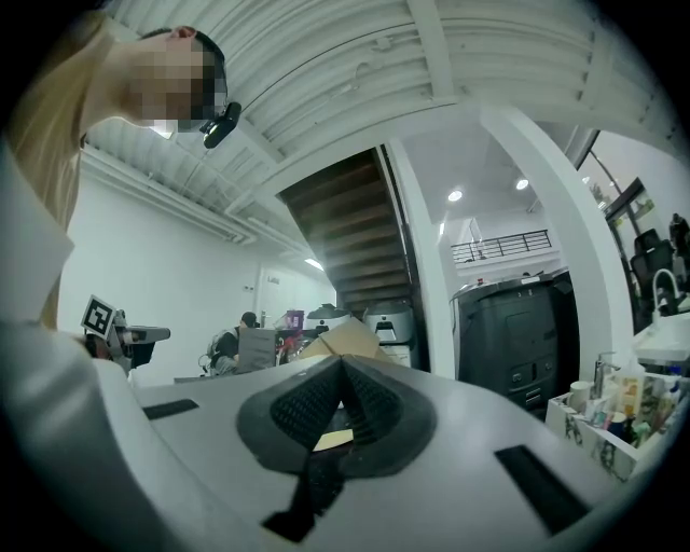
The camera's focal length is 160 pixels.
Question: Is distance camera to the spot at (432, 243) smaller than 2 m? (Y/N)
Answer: Y

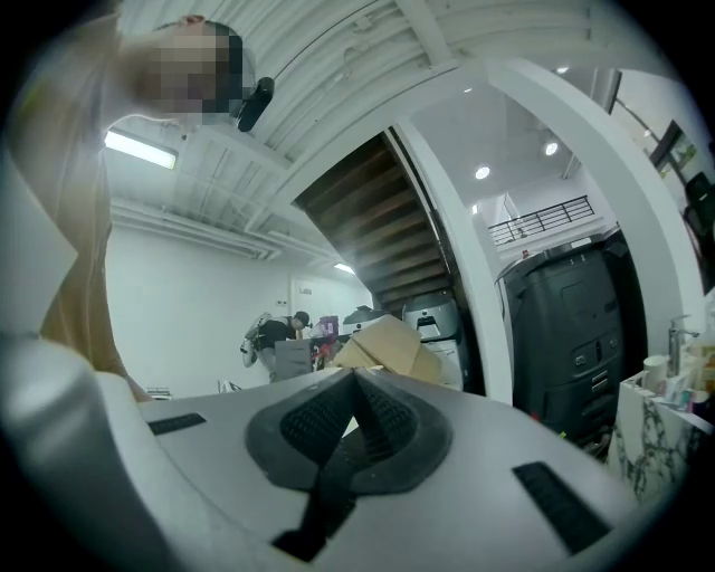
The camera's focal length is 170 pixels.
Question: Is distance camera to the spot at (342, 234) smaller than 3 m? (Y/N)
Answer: Y

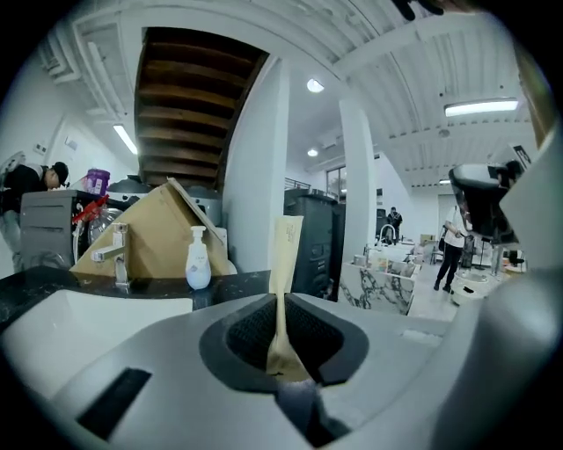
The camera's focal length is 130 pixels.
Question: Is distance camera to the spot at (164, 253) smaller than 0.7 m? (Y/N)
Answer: Y

